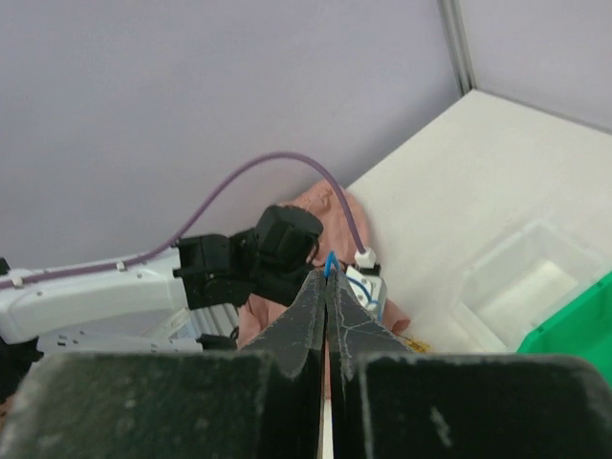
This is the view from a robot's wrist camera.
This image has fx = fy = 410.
### What's the range from the camera to the surface at (x=529, y=296) in inches?
22.3

### In terms of distance from the camera, does the surface at (x=219, y=328) exceed the surface at (x=548, y=318)?
Yes

### Quick check: how far is the surface at (x=529, y=296) from the surface at (x=366, y=267) in inches?
10.8

### The surface at (x=366, y=267) — depth in inches?
18.2

### How far from the camera would you say the surface at (x=39, y=354) is in inches?
18.4

